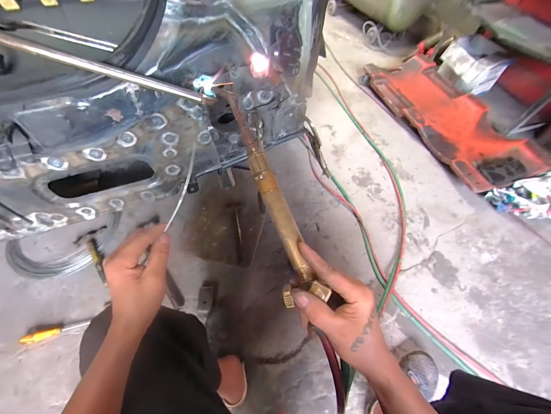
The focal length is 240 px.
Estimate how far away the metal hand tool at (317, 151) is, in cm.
65.9
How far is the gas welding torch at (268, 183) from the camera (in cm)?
30.5
